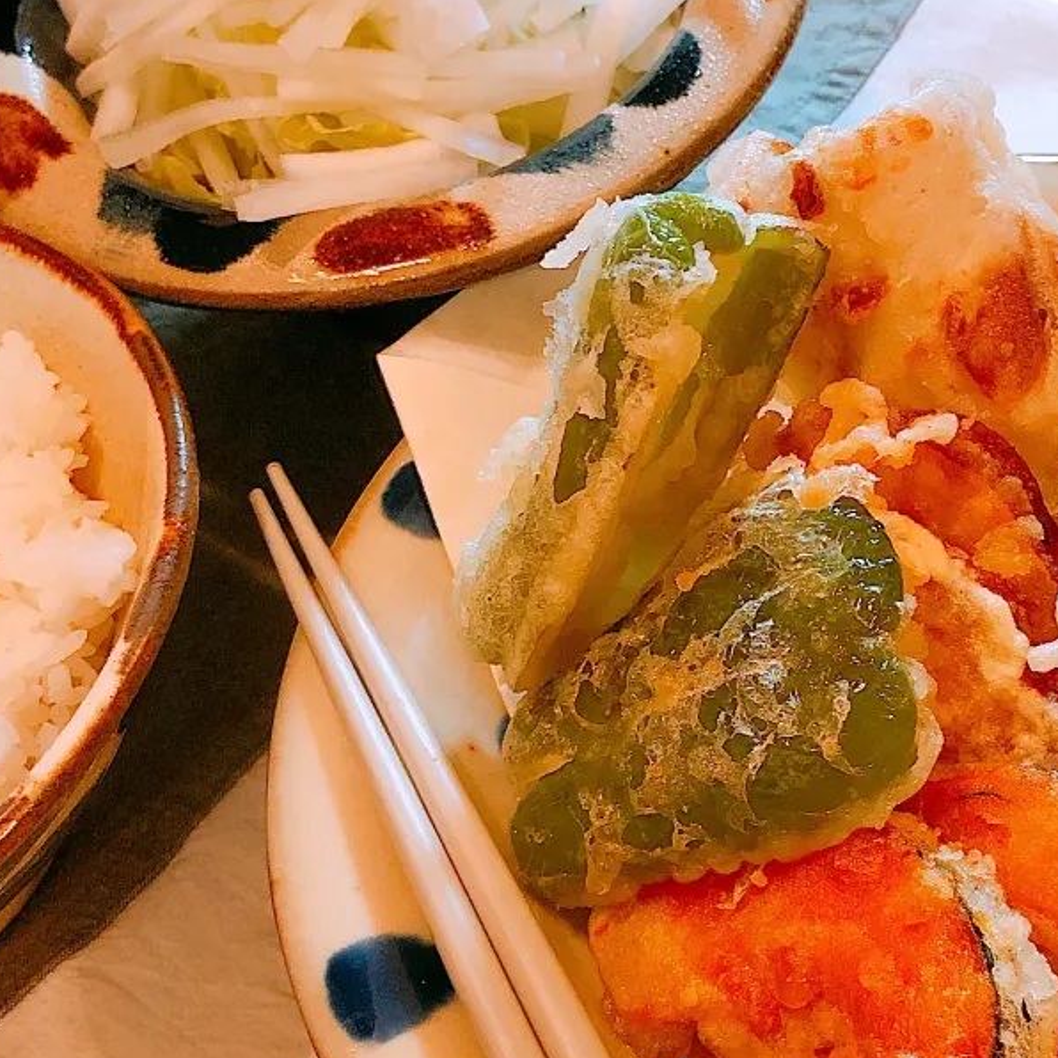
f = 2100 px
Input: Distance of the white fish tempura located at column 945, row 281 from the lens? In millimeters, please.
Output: approximately 365 millimeters
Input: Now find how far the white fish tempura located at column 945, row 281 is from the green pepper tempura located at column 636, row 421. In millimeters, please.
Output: approximately 73 millimeters
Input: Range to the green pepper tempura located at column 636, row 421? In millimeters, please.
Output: approximately 320 millimeters
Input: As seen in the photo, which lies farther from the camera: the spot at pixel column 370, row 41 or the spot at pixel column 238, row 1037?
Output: the spot at pixel column 370, row 41
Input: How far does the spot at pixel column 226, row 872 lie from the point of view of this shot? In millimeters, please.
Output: approximately 409 millimeters
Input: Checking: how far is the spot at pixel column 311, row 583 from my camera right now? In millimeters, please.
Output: approximately 388 millimeters
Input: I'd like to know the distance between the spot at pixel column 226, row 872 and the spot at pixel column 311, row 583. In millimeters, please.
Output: approximately 63 millimeters
